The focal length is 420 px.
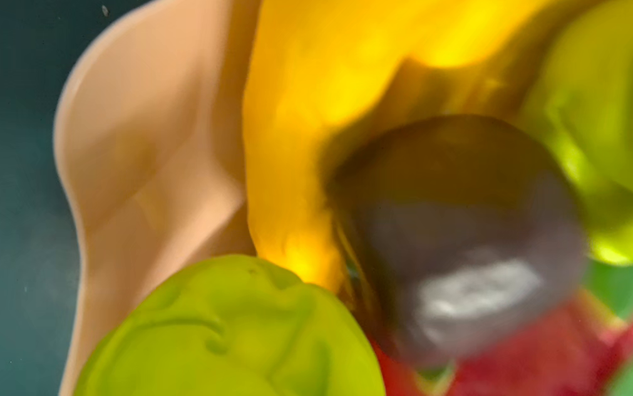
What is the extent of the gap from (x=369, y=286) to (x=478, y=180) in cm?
3.2

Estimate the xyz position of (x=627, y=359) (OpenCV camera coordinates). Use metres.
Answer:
(0.082, 0.042, 0.133)

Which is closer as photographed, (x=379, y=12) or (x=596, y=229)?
(x=379, y=12)

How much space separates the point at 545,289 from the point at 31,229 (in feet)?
0.534

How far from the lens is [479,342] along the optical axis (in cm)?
10.5

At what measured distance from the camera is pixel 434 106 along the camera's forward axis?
118mm

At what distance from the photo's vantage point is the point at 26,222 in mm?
142

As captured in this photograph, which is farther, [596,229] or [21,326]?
[21,326]

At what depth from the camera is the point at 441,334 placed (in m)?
0.099

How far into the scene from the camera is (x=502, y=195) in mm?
99

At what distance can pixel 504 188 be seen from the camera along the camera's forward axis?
0.328 feet

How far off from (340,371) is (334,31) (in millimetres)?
60

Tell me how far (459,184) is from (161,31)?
7.3cm

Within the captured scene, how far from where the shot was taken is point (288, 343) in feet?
0.254

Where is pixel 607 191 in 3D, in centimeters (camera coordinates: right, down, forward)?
(6.7, -0.1, 11.7)

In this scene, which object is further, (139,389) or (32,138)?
(32,138)

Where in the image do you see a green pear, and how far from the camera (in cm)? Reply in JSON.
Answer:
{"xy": [221, 368], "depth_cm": 6.8}

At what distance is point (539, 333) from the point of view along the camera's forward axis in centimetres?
13.5
